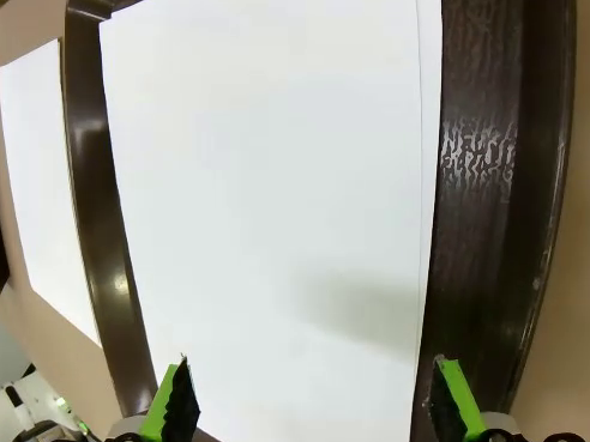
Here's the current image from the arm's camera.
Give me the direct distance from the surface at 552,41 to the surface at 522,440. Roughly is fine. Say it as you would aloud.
Eleven centimetres
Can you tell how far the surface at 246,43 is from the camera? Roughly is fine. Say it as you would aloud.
Eighteen centimetres
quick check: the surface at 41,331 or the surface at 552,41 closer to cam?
The surface at 552,41
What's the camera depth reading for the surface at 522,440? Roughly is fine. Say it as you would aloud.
Nine centimetres
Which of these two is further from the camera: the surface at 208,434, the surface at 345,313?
The surface at 208,434
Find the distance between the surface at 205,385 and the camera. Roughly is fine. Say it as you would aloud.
Twenty-eight centimetres
